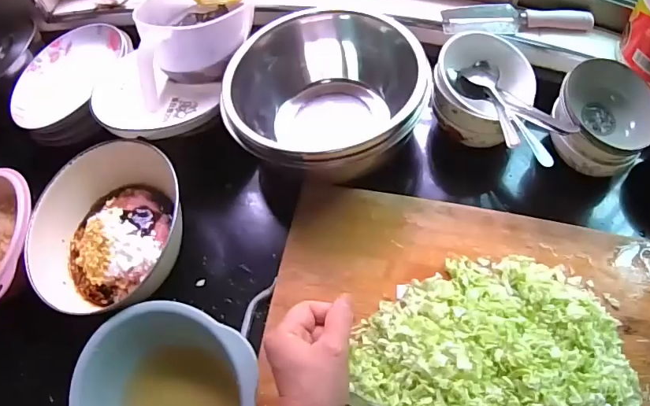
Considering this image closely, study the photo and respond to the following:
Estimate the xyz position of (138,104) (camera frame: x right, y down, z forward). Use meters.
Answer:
(-0.234, -0.127, 0.565)

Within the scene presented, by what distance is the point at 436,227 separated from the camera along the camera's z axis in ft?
1.647

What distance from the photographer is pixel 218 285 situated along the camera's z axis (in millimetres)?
522

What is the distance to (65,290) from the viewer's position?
0.504 metres

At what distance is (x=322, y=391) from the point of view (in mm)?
315

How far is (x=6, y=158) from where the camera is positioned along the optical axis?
751mm

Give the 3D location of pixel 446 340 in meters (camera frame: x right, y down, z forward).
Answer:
(0.110, 0.125, 0.417)

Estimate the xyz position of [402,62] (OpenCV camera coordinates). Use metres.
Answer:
(0.081, -0.157, 0.512)

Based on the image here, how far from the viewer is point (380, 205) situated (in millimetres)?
524

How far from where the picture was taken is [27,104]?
1.980ft

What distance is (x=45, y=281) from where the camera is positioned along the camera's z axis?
1.573 feet

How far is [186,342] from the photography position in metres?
0.465

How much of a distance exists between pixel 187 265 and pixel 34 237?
7.61 inches
